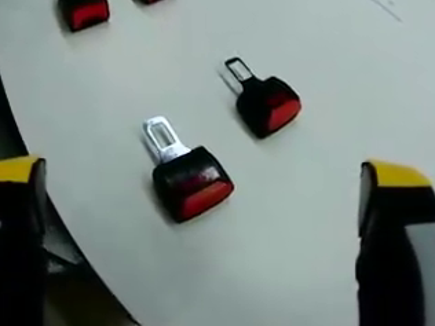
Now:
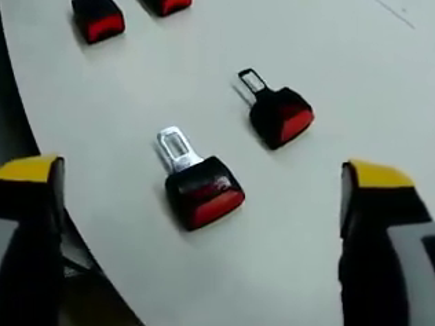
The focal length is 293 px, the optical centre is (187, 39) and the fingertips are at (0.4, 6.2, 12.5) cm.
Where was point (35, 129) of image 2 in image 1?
[17, 117]
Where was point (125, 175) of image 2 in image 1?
[111, 166]
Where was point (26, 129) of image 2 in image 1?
[9, 117]
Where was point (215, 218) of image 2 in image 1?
[204, 209]
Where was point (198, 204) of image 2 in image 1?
[187, 195]
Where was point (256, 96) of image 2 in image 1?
[243, 86]
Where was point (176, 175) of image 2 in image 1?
[164, 166]
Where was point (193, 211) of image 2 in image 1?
[181, 202]
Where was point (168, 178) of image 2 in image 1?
[155, 168]
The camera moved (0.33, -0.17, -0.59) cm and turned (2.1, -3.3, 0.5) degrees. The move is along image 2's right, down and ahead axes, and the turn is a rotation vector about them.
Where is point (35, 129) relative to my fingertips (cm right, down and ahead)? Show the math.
Same point in image 1: (17, 117)
Lens distortion: too large to triangulate
Depth ≈ 23.9 cm
Right of the camera ≈ -14.3 cm
Down from the camera ≈ 8.5 cm
From the fingertips = (right, down, depth) - fingertips = (-14.3, 8.5, 23.9) - (0.4, 6.2, 12.5) = (-14.7, 2.3, 11.4) cm
Between the fingers? no
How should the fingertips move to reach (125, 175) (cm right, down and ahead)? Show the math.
Same point in image 1: (111, 166)
Lens distortion: too large to triangulate
Depth ≈ 22.2 cm
Right of the camera ≈ -5.1 cm
Down from the camera ≈ 11.4 cm
From the fingertips = (right, down, depth) - fingertips = (-5.1, 11.4, 22.2) - (0.4, 6.2, 12.5) = (-5.5, 5.2, 9.7) cm
Between the fingers? no
